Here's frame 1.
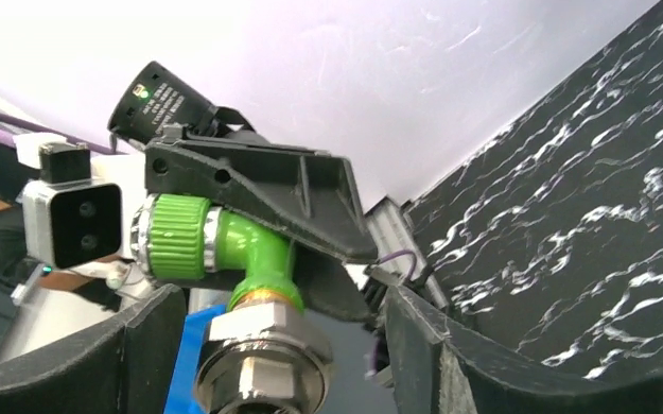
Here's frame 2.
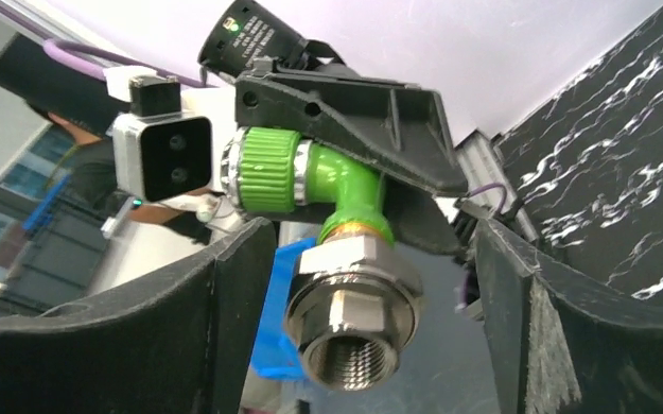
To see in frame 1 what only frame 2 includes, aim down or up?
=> down
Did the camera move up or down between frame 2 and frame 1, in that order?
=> up
